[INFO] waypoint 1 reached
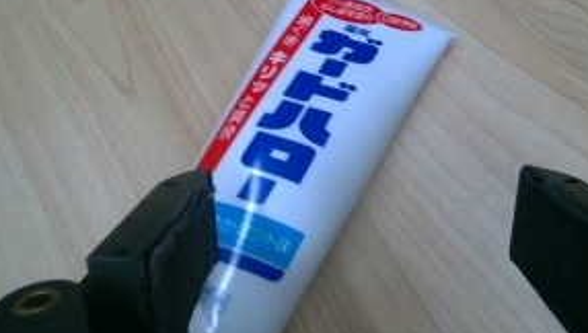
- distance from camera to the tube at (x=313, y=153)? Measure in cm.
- 12.3 centimetres.
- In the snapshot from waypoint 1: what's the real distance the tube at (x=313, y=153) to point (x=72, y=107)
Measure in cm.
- 9.6 centimetres.
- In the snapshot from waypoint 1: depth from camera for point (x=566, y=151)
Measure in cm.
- 14.7 centimetres.
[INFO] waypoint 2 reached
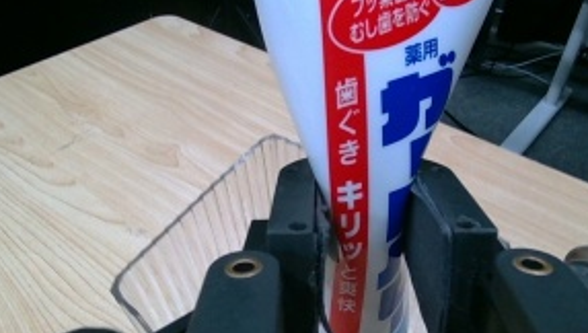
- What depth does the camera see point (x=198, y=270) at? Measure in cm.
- 19.0 centimetres.
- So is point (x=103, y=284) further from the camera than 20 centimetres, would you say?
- Yes.
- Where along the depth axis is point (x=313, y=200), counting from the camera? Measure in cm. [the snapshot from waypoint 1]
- 11.9 centimetres.
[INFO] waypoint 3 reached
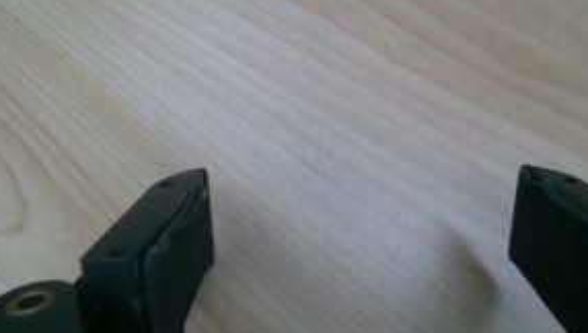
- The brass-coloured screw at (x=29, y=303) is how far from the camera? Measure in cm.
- 6.4 centimetres.
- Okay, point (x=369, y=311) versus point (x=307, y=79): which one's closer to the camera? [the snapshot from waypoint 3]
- Point (x=369, y=311).
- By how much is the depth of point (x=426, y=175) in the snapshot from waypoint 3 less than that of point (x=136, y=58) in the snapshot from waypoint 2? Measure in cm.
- 38.0 centimetres.
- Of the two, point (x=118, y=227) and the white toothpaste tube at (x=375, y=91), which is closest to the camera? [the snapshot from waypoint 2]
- The white toothpaste tube at (x=375, y=91).
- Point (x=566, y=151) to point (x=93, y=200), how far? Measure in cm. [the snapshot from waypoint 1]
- 16.1 centimetres.
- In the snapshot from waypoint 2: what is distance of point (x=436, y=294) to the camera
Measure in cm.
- 7.8 centimetres.
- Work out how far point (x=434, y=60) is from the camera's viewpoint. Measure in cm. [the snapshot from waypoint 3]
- 13.8 centimetres.
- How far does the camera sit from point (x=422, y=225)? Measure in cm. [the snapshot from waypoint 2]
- 8.1 centimetres.
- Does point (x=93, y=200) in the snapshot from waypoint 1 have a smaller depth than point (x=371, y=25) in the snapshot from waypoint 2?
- No.
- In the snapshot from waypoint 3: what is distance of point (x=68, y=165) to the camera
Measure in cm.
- 11.9 centimetres.
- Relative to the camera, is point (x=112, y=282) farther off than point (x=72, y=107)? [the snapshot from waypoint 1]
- No.
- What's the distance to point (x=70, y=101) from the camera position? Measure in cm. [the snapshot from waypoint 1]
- 16.6 centimetres.
